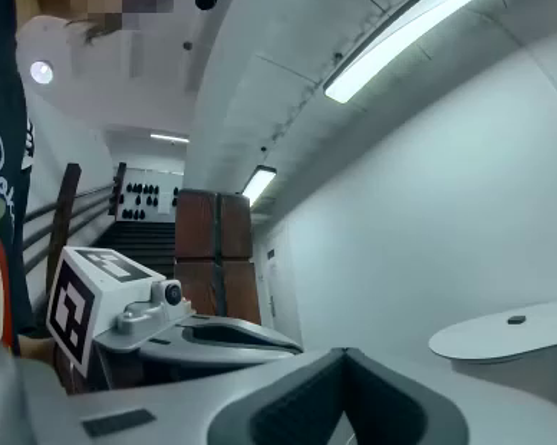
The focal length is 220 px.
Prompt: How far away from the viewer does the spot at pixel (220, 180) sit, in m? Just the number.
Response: 2.990

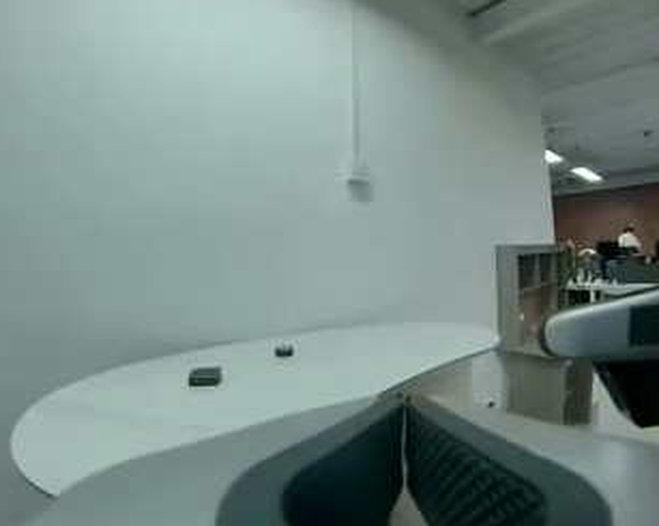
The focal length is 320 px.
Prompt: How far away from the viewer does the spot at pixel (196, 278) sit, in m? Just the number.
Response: 0.990

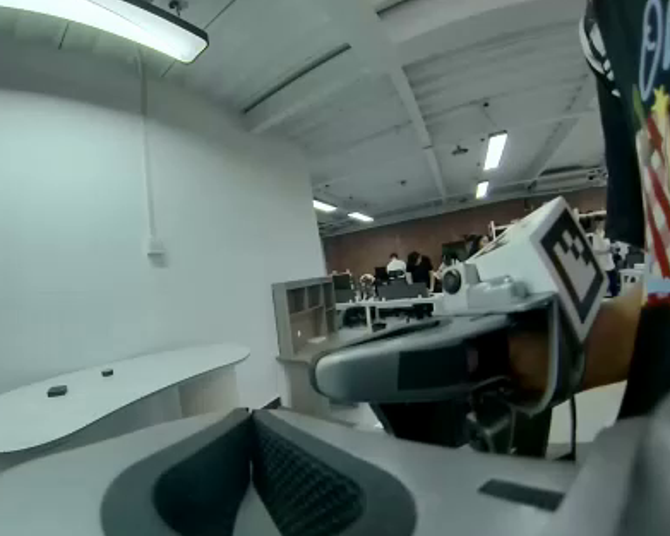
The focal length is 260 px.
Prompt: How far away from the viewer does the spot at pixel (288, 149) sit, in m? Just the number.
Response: 2.727

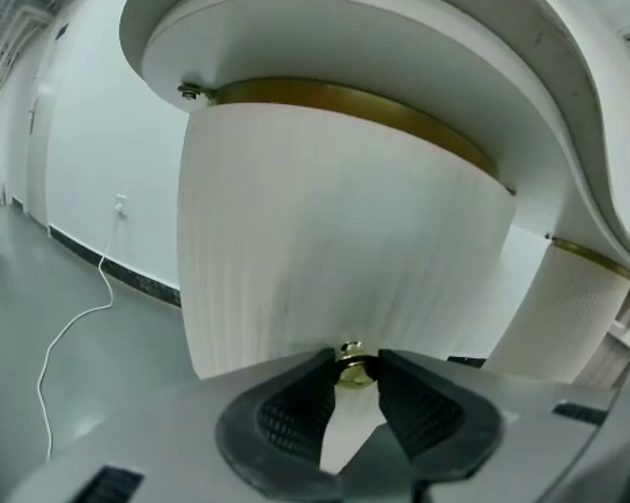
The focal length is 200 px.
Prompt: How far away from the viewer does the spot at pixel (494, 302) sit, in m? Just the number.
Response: 0.572

